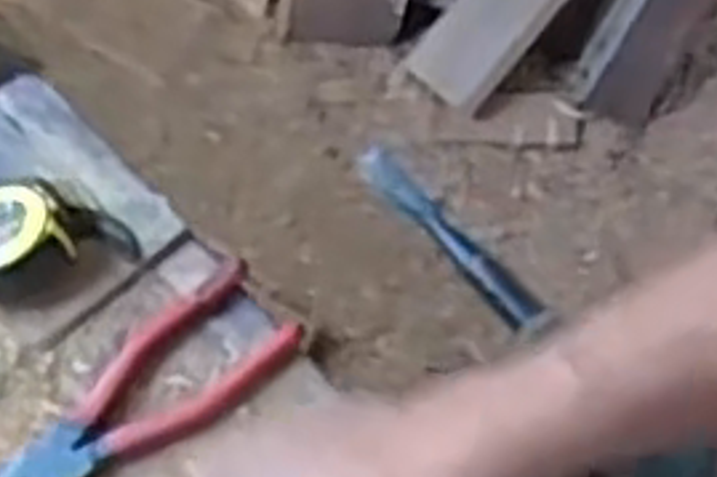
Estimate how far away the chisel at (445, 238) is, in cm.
151.3
